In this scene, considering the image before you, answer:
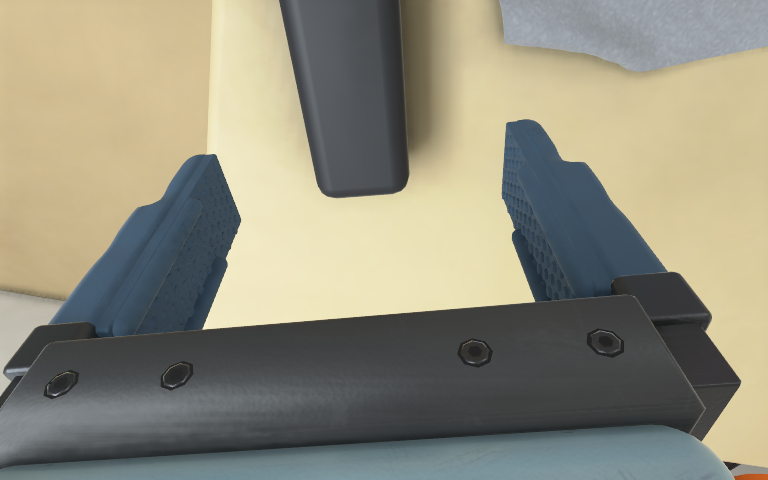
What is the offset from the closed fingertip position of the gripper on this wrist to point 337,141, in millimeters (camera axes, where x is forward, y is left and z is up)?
(101, 20, 34)

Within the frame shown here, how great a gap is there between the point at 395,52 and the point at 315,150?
72 mm

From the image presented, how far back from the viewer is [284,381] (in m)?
0.061

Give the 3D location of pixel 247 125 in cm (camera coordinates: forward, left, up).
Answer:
(29.9, 9.3, 7.8)

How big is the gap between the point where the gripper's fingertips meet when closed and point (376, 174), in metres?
0.116

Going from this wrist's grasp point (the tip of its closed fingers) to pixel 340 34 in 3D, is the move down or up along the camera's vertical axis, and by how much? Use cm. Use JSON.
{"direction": "up", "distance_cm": 7.9}

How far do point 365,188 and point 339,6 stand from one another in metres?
0.102

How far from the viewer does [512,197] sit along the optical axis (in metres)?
0.138

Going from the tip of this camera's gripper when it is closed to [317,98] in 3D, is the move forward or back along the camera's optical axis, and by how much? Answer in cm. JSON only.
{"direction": "forward", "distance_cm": 8.6}

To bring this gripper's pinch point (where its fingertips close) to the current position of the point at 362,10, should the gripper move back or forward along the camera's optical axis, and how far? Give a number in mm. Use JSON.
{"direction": "forward", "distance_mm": 59}

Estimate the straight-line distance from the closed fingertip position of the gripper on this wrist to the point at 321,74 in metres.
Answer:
0.104

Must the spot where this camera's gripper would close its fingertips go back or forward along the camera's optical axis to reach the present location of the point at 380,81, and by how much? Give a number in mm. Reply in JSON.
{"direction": "forward", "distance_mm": 80}

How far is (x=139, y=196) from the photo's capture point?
1.182 m

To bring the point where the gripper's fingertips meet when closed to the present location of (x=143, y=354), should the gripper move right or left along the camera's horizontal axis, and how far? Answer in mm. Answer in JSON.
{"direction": "left", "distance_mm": 30}

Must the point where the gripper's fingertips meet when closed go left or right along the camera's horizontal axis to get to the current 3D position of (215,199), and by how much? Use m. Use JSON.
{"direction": "left", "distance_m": 0.047}

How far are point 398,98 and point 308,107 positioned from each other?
5.0 centimetres

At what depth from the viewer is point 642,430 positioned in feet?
0.169

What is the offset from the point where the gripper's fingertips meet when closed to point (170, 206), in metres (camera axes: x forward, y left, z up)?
(-0.030, 0.052, -0.013)

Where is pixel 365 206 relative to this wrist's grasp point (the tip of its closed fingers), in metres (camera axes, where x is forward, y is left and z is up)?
(0.190, 0.007, 0.003)

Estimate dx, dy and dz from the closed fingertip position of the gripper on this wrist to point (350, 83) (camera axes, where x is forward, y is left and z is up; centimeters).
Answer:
(8.1, 1.1, 6.0)
